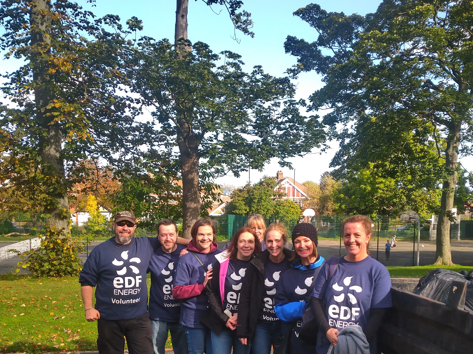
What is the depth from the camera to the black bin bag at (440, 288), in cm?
335.7
